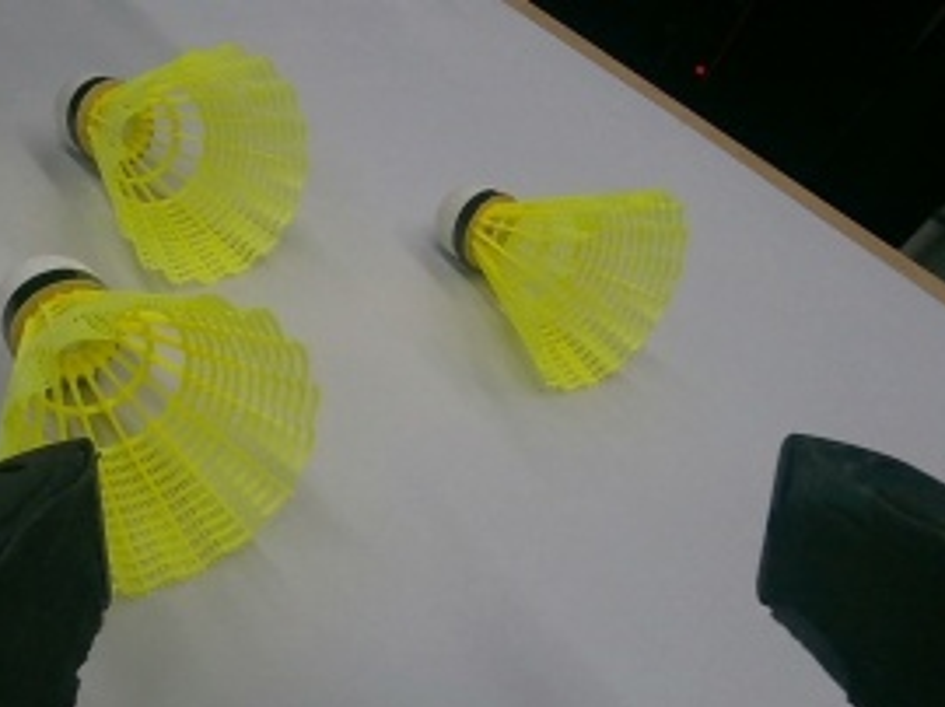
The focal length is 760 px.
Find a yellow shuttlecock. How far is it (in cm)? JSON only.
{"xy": [579, 257], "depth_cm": 24.7}
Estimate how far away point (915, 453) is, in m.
0.283
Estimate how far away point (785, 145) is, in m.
1.702
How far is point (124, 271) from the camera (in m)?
0.219
